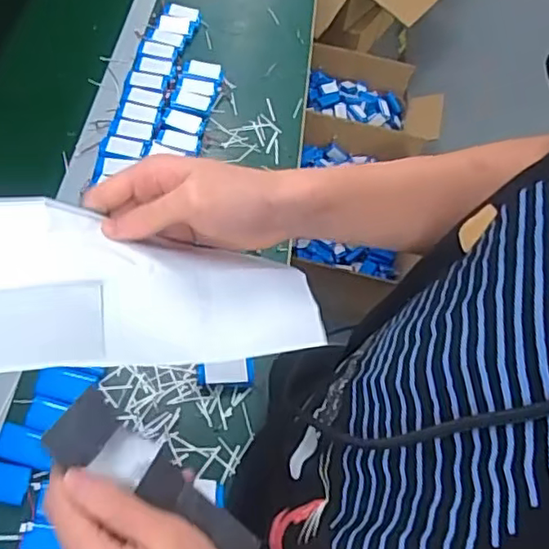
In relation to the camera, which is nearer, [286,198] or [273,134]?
[286,198]

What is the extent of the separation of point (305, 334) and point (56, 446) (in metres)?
0.170

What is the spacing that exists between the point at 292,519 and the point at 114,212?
21.8 cm

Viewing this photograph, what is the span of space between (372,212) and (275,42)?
73.7 cm

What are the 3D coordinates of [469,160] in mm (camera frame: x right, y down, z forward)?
(133, -82, 439)

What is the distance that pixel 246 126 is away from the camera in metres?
0.938

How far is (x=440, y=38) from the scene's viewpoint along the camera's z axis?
8.124 feet

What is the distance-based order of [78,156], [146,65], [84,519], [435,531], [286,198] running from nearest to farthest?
[435,531] → [84,519] → [286,198] → [78,156] → [146,65]

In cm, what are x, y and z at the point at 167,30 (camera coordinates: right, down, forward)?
(-18.5, -42.0, 98.6)

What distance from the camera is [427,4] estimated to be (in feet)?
6.312

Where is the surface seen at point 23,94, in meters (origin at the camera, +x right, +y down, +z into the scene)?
(-0.451, -0.325, 1.009)

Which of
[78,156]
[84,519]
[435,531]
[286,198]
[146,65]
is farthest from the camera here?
[146,65]

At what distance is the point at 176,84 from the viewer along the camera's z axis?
36.50 inches

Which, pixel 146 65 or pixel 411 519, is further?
pixel 146 65

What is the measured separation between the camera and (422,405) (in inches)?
12.64

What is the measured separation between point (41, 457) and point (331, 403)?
379mm

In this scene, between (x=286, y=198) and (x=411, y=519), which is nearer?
(x=411, y=519)

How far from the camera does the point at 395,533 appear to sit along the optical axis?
315mm

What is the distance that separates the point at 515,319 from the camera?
283 millimetres

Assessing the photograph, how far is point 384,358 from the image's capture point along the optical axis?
1.224ft

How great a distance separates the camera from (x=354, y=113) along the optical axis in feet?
5.654

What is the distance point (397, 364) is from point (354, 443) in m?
0.050

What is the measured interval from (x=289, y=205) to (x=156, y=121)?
0.569 m
